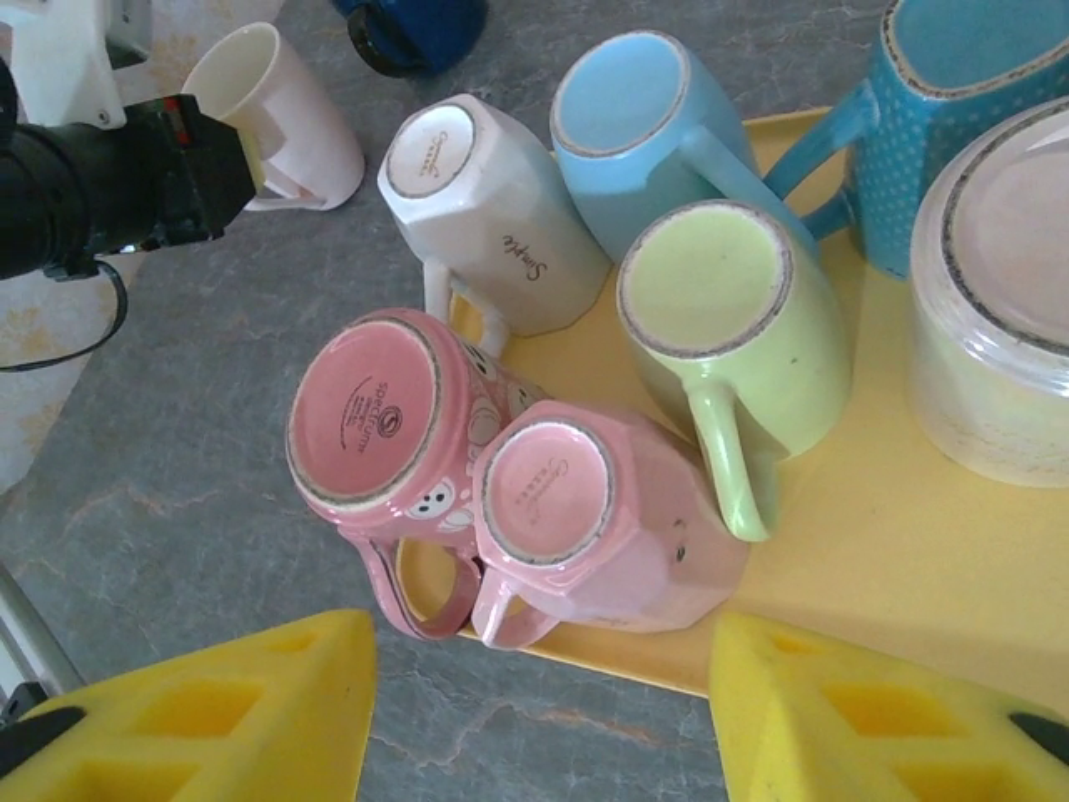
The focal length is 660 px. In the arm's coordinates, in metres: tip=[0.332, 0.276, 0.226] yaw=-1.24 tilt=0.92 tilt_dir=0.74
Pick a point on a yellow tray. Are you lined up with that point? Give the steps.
Yellow tray: at (904, 555)
Where the gripper would land, going straight down: (777, 642)
Offset right in the image ≈ 0.052 m
Offset up in the image ≈ 0.031 m
Image right, in the arm's axes = (cos(yaw), sin(yaw)) = (cos(-1.24), sin(-1.24)) = (0.325, -0.946)
Image up, in the arm's axes = (-sin(yaw), cos(yaw)) = (0.946, 0.325)
Move = offset right × image right + offset up × image up = 0.052 × (0.325, -0.946) + 0.031 × (0.946, 0.325) = (0.046, -0.039) m
New position = tip + move = (0.332, 0.276) + (0.046, -0.039) = (0.378, 0.237) m
Distance to move = √(0.046² + (-0.039)²) = 0.060 m
Lined up (within 0.02 m)? 0.060 ≥ 0.02, so no
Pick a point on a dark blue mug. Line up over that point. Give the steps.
Dark blue mug: at (406, 37)
Where the gripper would land, going straight down: (777, 642)
Offset right in the image ≈ -0.179 m
Offset up in the image ≈ 0.371 m
Image right, in the arm's axes = (cos(yaw), sin(yaw)) = (cos(-1.24), sin(-1.24)) = (0.325, -0.946)
Image up, in the arm's axes = (-sin(yaw), cos(yaw)) = (0.946, 0.325)
Move = offset right × image right + offset up × image up = -0.179 × (0.325, -0.946) + 0.371 × (0.946, 0.325) = (0.293, 0.290) m
New position = tip + move = (0.332, 0.276) + (0.293, 0.290) = (0.625, 0.566) m
Distance to move = √(0.293² + 0.290²) = 0.412 m
Lined up already (within 0.02 m)? 0.412 ≥ 0.02, so no
